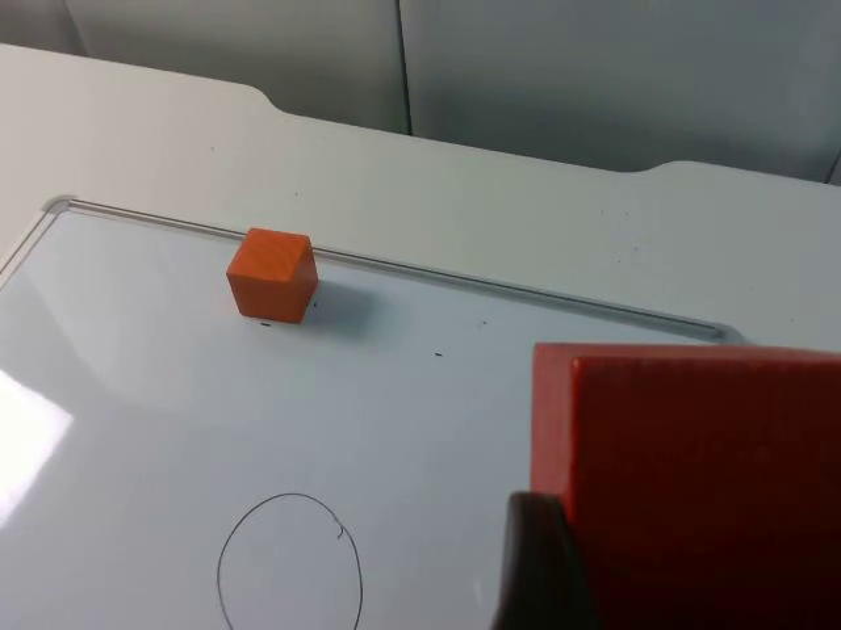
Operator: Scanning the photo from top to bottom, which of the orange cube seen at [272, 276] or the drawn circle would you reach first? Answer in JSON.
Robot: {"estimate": "the orange cube"}
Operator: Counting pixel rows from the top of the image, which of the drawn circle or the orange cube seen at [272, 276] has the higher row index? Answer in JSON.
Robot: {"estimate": "the drawn circle"}
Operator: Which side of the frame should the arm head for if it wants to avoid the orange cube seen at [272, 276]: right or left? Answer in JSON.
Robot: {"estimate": "right"}
